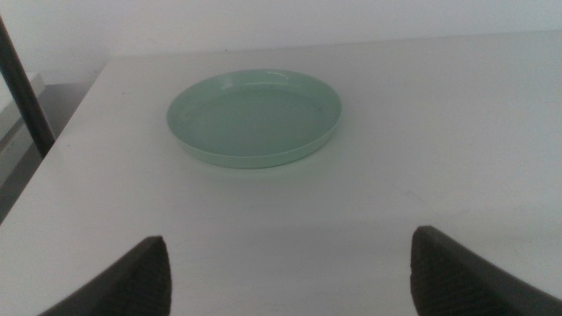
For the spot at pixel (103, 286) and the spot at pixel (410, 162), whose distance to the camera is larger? spot at pixel (410, 162)
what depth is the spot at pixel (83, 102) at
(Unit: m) 0.496
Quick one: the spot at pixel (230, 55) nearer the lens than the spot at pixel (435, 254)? No
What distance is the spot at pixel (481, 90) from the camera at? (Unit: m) 0.474
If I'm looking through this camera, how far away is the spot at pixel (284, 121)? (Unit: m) 0.435
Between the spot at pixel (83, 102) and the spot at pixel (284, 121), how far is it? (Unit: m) 0.257
